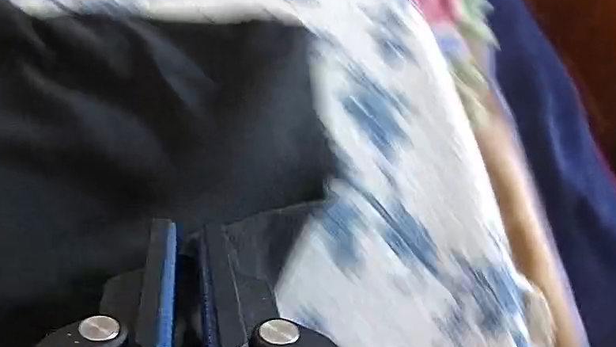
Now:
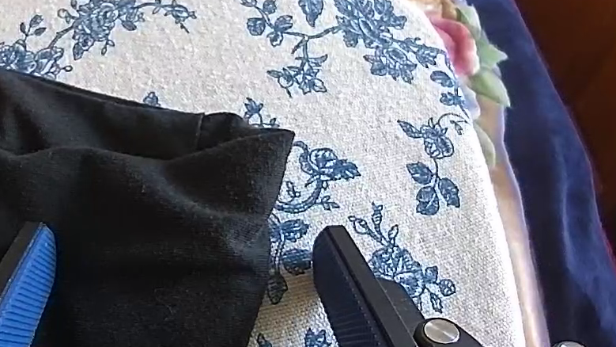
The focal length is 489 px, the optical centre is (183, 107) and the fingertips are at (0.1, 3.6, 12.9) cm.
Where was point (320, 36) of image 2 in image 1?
out of view
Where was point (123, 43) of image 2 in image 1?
out of view
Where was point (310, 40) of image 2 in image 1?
out of view
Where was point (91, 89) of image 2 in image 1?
[170, 20]
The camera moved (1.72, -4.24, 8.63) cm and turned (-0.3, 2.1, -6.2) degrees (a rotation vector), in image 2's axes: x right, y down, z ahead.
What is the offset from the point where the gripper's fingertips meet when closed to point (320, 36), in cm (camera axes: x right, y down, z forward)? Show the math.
In image 1: out of view, so can't triangulate
Depth ~ 17.3 cm
Right of the camera ~ 5.0 cm
Down from the camera ~ -2.6 cm
Offset = (right, down, depth) - fingertips = (5.0, -2.6, 17.3) - (0.1, 3.6, 12.9) = (4.9, -6.2, 4.4) cm
Between the fingers? no
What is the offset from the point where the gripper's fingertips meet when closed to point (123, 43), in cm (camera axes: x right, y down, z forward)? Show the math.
In image 1: out of view, so can't triangulate
Depth ~ 17.1 cm
Right of the camera = (x - centre x) * depth / focal length = (123 - 183) * 17.1 / 489 = -2.1 cm
Down from the camera = (y - centre y) * depth / focal length = (43 - 107) * 17.1 / 489 = -2.2 cm
Offset = (right, down, depth) - fingertips = (-2.1, -2.2, 17.1) - (0.1, 3.6, 12.9) = (-2.2, -5.8, 4.2) cm
Between the fingers? no
